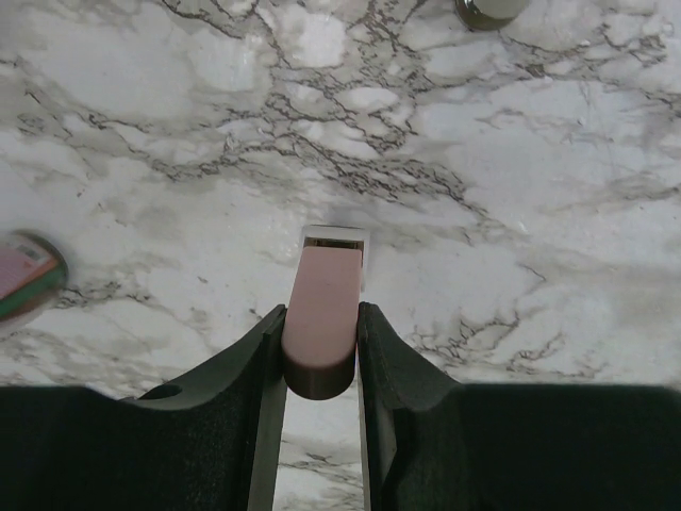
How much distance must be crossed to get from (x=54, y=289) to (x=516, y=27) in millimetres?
272

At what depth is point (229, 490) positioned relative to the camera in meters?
0.07

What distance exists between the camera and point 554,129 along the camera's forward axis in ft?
0.58

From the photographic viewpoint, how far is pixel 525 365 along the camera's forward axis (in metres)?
0.23

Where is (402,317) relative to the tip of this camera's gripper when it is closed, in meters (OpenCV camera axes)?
(0.039, 0.013, 0.081)

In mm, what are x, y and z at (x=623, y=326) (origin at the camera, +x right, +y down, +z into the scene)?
(144, 34, 213)

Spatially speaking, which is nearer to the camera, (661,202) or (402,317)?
(661,202)

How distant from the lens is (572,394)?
0.03 meters

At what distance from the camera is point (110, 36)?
0.19 meters

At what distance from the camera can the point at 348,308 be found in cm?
13.9

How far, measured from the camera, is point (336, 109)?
18.7cm

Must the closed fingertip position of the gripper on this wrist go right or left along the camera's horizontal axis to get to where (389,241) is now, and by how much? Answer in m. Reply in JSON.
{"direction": "right", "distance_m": 0.030}

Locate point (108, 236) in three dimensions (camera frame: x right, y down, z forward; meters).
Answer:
(-0.134, -0.014, 0.234)

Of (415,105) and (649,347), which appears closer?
(415,105)

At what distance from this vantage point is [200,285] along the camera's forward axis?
0.24 meters

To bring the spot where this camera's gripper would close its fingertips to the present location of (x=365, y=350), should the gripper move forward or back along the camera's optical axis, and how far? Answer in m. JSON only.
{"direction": "back", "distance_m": 0.047}

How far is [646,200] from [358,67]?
141 millimetres

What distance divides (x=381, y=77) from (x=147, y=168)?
0.13 metres

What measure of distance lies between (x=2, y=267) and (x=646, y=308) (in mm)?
328

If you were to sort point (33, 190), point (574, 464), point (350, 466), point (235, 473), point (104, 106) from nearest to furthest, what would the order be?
1. point (574, 464)
2. point (235, 473)
3. point (104, 106)
4. point (33, 190)
5. point (350, 466)

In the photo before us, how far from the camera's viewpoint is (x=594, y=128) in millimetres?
175

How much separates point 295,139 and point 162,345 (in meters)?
0.16

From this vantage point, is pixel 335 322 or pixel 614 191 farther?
pixel 614 191

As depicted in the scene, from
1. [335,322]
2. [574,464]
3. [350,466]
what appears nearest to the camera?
[574,464]

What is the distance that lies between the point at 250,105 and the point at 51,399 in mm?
180

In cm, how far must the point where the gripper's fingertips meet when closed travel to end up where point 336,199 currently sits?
7.5

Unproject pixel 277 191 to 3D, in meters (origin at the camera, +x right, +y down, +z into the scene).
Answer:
(-0.033, -0.035, 0.208)
